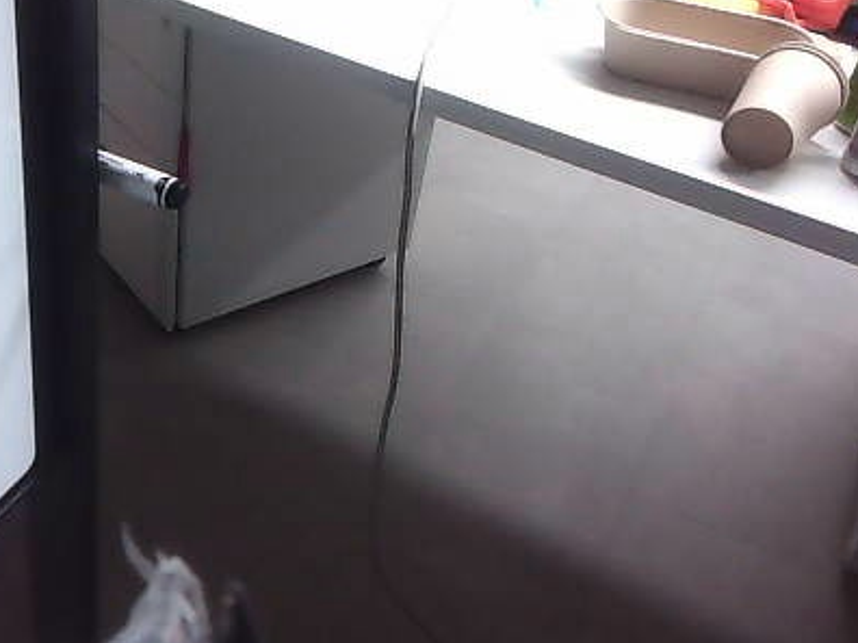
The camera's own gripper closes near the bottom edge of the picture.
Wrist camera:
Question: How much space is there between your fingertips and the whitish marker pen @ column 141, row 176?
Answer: approx. 0.408 m

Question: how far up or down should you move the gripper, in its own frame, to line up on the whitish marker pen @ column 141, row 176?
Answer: down 0.136 m

